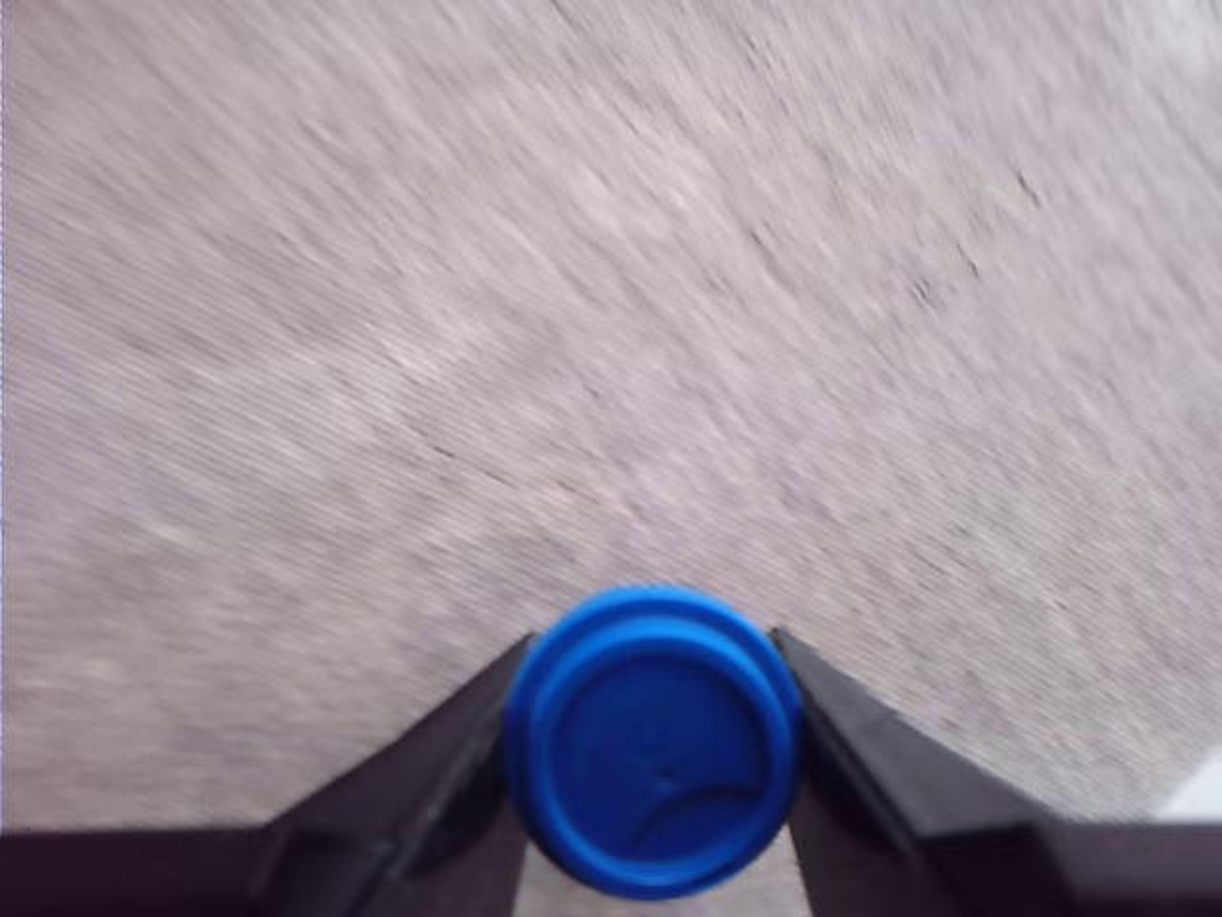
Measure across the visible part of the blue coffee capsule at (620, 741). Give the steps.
Real size ≈ 3.3 cm
Endpoints: (505, 736), (795, 751)
Apparent size = √((795 − 505)² + (751 − 736)²) = 290 px
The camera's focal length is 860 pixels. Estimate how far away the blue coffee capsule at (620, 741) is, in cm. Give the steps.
Distance from the camera = focal length × real size ÷ apparent size = 860 × 3.3 ÷ 290 = 9.8 cm
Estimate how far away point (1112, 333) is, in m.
0.182
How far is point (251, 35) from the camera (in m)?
0.151
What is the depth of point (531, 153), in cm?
16.0
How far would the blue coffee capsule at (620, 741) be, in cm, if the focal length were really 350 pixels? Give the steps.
Distance from the camera = focal length × real size ÷ apparent size = 350 × 3.3 ÷ 290 = 4.0 cm
